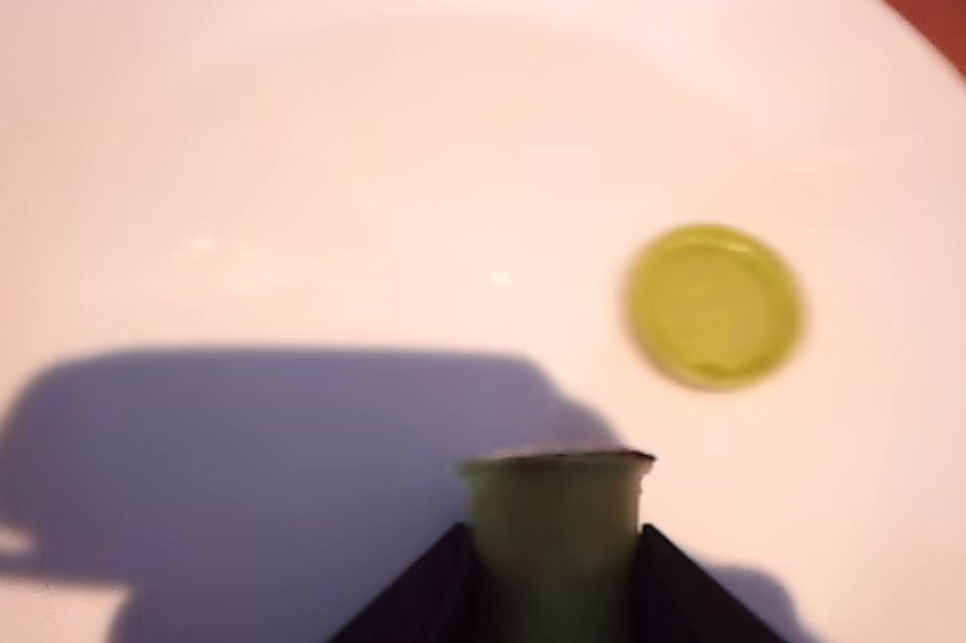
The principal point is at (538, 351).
Relative to the camera, where is the small flat green disc? Axes are x forward, y left, z up; units are inches. -> [6.5, -1.2, 0.3]
Report the vector from the camera to the green coffee capsule as three numbers in inches, with axes x forward, y left, z up. -> [4.5, -0.1, -1.0]
